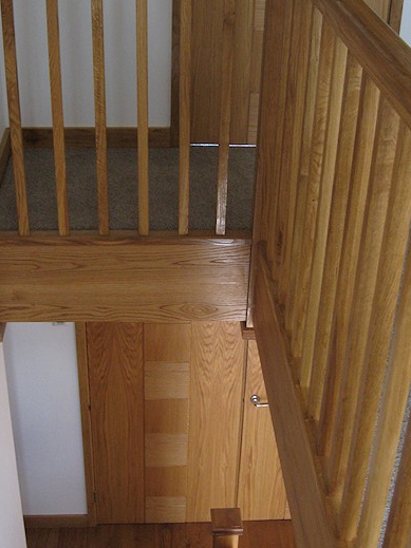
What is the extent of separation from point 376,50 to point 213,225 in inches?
61.2

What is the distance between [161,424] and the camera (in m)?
4.33

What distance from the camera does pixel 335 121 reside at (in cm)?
155

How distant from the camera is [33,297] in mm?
2681

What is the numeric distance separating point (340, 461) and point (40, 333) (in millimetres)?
2721

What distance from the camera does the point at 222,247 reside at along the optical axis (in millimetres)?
2650

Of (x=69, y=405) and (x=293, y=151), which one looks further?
(x=69, y=405)

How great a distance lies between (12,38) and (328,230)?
120cm

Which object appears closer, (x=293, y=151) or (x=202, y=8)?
(x=293, y=151)

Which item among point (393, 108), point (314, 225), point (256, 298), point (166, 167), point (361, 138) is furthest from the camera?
point (166, 167)

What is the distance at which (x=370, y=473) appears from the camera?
3.97 ft

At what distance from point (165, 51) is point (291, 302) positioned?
1.74m

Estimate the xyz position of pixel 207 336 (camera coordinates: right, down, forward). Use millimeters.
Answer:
(10, 310, 4075)

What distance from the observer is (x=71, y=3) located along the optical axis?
3.28m

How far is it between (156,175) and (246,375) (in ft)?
4.59

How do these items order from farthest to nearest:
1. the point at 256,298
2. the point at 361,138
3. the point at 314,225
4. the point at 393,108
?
the point at 256,298
the point at 314,225
the point at 361,138
the point at 393,108

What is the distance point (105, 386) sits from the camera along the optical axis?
417 cm

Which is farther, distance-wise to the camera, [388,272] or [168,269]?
[168,269]

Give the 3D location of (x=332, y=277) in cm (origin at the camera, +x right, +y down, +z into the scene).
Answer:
(24, 1, 156)

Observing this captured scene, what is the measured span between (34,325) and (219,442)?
1201 mm

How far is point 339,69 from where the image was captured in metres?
1.51

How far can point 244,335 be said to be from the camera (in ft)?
8.98

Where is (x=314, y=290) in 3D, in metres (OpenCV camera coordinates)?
(0.23, 0.04, 1.73)
